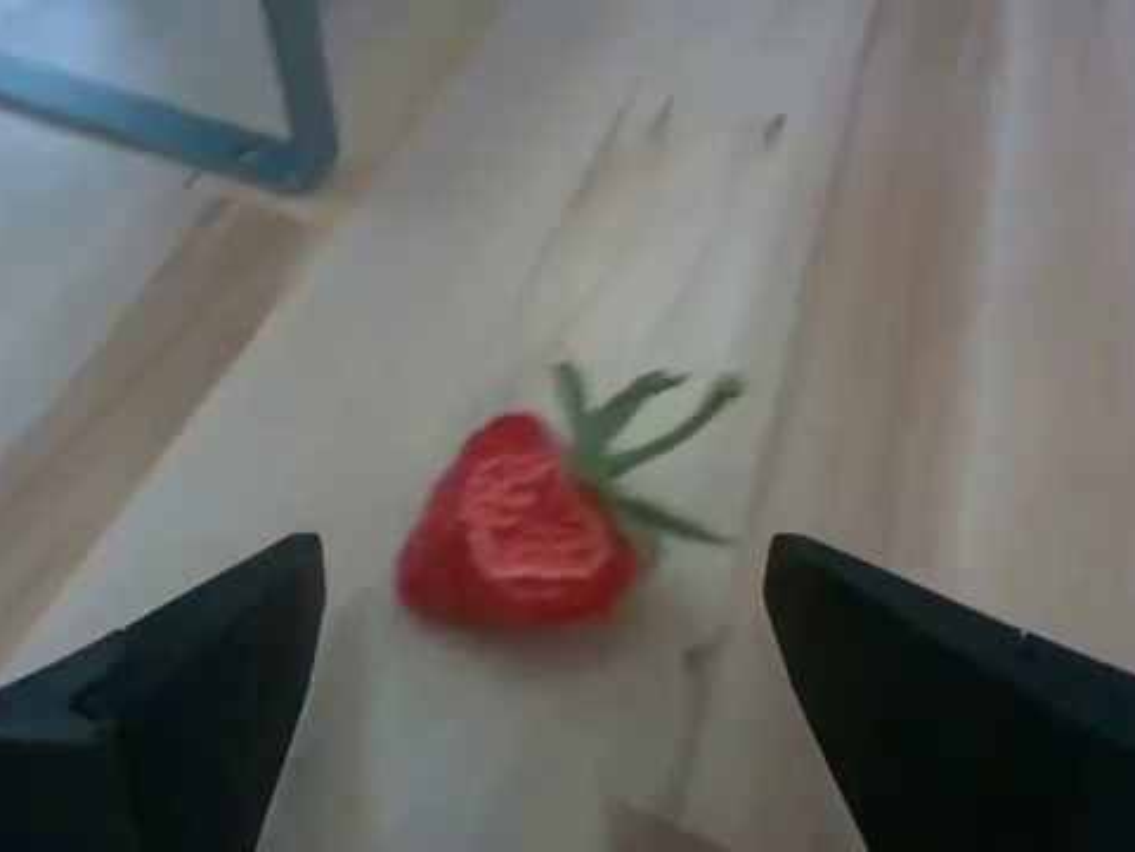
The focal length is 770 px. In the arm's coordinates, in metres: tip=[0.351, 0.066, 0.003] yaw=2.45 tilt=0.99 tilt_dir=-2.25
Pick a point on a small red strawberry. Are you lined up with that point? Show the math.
Small red strawberry: at (521, 526)
Spot straight below the gripper: (560, 567)
Offset right in the picture ~ -0.005 m
Offset up in the picture ~ 0.005 m
Picture right, in the arm's axes = (cos(yaw), sin(yaw)) = (cos(2.45), sin(2.45)) = (-0.770, 0.638)
Picture up, in the arm's axes = (-sin(yaw), cos(yaw)) = (-0.638, -0.770)
Move = offset right * picture right + offset up * picture up = -0.005 * (-0.770, 0.638) + 0.005 * (-0.638, -0.770) = (0.001, -0.007) m
Goal = tip + move = (0.351, 0.066) + (0.001, -0.007) = (0.352, 0.059) m
Distance to move = sqrt(0.001**2 + (-0.007)**2) = 0.007 m
Lined up (within 0.02 m)? 0.007 < 0.02, so yes
